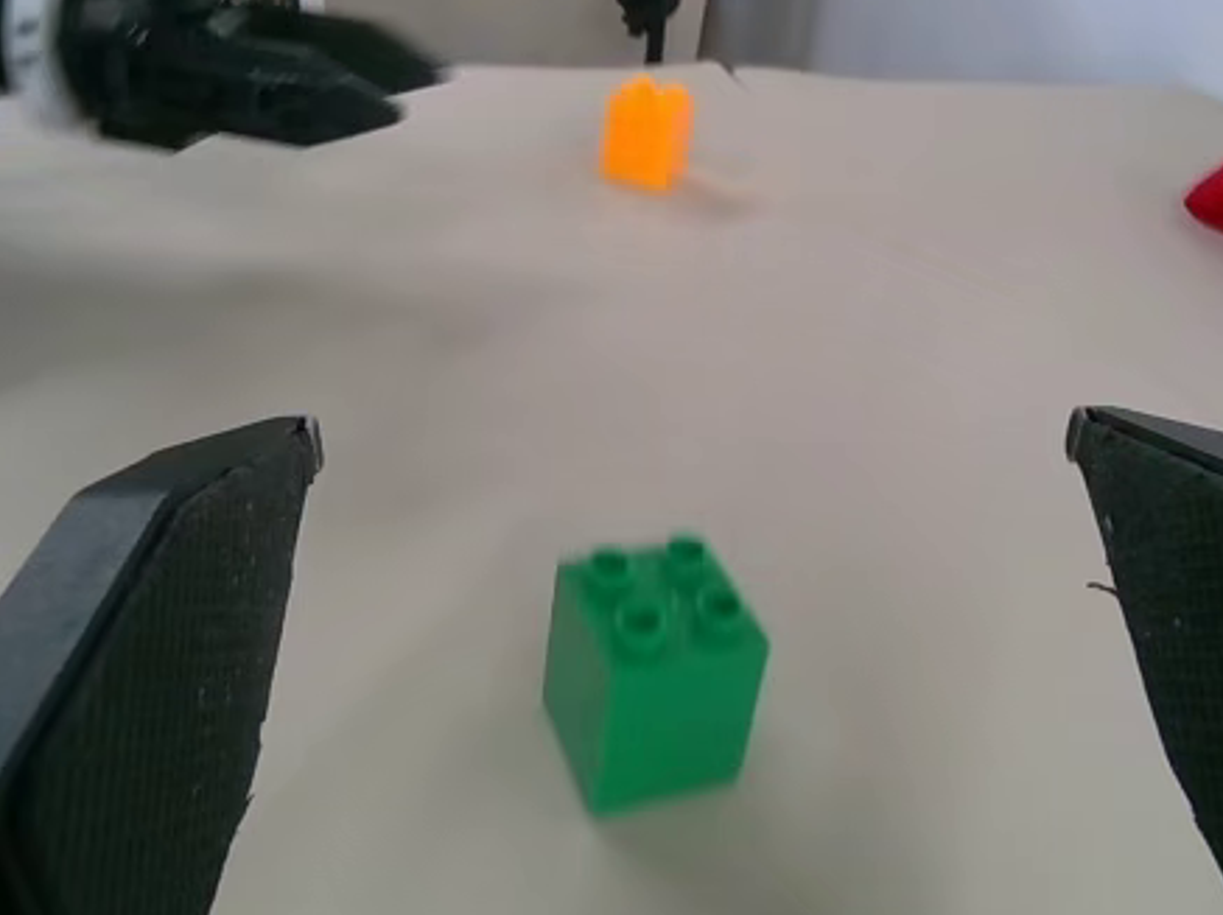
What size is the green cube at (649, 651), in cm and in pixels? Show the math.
True span ≈ 4.9 cm
Opposite edges: (624, 548), (686, 795)
Span in the image = sqrt((686 - 624)^2 + (795 - 548)^2) = 255 px
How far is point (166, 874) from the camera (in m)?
0.07
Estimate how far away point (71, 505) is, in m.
0.07
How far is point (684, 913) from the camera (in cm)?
19.6
